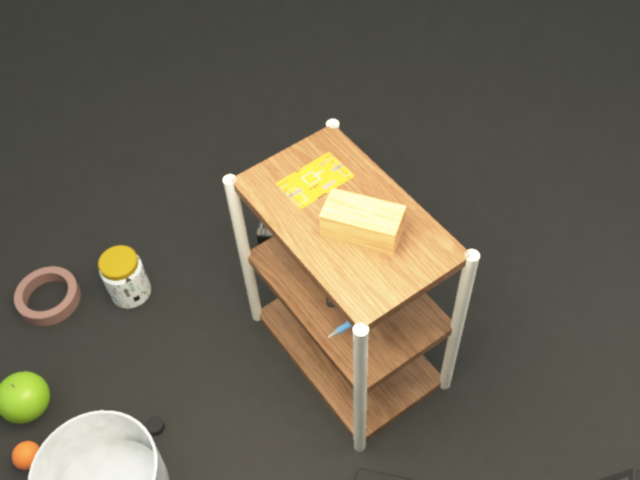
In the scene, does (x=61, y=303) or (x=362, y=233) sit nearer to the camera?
(x=362, y=233)

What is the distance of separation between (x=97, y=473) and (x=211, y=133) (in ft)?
2.275

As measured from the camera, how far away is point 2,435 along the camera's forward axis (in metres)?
1.120

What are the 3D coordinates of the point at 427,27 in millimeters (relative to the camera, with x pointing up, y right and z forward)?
(473, 239, 1657)

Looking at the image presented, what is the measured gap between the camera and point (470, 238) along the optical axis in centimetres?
130.6

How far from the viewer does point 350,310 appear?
0.831 meters

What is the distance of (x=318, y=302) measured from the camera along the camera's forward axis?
1.030m

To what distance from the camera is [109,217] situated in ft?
4.481

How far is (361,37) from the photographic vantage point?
1645mm

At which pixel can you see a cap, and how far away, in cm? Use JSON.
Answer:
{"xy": [155, 425], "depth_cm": 110.5}

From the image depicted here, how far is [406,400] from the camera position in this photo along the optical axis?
1.113 meters

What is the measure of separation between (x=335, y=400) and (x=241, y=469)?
0.169m

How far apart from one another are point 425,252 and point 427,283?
1.71 inches

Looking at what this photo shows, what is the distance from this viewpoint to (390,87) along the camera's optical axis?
1545mm

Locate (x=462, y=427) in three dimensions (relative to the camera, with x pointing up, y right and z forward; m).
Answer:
(-0.277, 0.211, 1.100)

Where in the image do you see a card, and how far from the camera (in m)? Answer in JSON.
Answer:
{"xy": [314, 180], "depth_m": 0.946}

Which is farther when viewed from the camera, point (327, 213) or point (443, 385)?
point (443, 385)

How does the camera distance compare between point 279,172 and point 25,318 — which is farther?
point 25,318

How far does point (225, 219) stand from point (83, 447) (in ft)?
1.525
